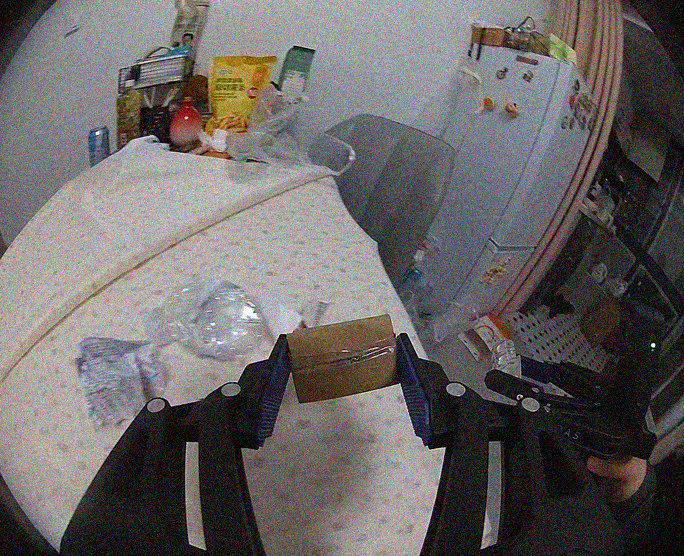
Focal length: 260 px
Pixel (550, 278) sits 1.390m from the camera.
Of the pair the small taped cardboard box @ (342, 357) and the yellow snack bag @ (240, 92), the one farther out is the yellow snack bag.
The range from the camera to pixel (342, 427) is 0.183m.
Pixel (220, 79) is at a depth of 0.553m.
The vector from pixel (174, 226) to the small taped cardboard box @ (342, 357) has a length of 0.297m.
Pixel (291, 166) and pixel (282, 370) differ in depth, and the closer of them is pixel (282, 370).
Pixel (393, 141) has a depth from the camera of 0.739m.
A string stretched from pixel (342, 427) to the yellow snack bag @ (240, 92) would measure 0.815m.
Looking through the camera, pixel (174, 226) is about 0.285m away.
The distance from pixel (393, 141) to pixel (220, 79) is 0.569m.
